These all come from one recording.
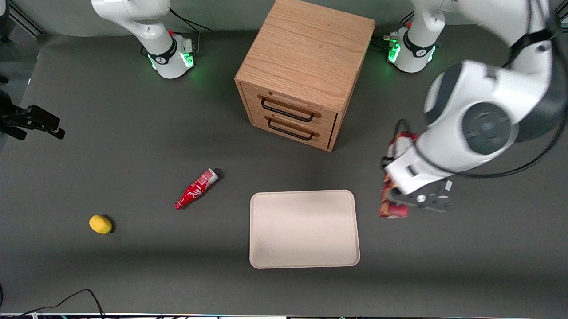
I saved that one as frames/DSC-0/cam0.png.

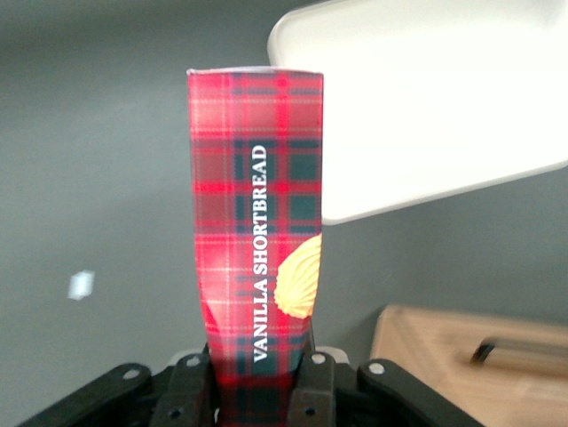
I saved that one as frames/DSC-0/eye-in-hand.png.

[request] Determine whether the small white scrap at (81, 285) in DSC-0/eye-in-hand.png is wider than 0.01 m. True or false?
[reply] true
